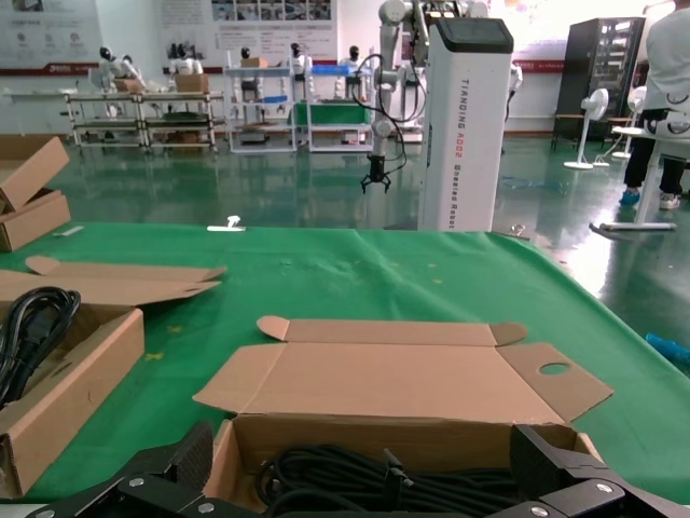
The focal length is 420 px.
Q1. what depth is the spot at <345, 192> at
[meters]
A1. About 4.050 meters from the camera.

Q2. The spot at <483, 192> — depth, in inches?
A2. It's roughly 65.4 inches from the lens.

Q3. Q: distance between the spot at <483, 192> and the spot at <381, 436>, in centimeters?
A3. My estimate is 151.4 centimeters.

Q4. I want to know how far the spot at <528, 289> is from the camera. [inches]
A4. I'd estimate 23.2 inches.

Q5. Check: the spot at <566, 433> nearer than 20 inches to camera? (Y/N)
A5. Y

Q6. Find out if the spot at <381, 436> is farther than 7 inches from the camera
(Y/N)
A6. Y

